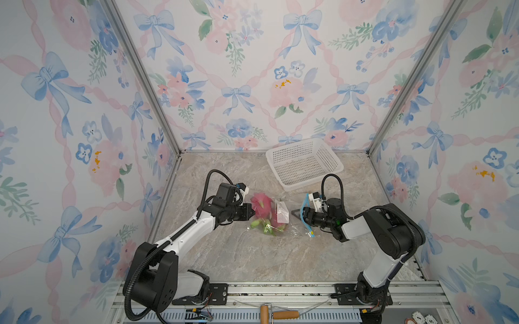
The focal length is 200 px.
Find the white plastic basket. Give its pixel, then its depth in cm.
(300, 165), 115.6 cm
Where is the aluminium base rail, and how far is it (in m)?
(312, 302), 0.743 m
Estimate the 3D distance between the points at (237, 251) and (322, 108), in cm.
80.9
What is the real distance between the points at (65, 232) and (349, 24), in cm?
115.2
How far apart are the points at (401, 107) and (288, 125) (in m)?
0.56
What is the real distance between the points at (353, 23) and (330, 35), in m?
0.09
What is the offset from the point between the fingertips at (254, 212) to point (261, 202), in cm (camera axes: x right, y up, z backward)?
2.7, 3.9, -2.2
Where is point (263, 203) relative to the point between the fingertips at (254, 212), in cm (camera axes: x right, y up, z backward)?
3.6, 3.7, -3.0
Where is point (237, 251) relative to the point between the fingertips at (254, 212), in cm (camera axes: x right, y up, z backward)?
-7.3, -16.4, -0.2
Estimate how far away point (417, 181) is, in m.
0.90
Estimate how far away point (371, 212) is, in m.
0.55
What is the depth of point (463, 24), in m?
0.69
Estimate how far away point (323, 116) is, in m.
1.08
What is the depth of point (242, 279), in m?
0.79
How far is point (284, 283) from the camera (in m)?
0.79
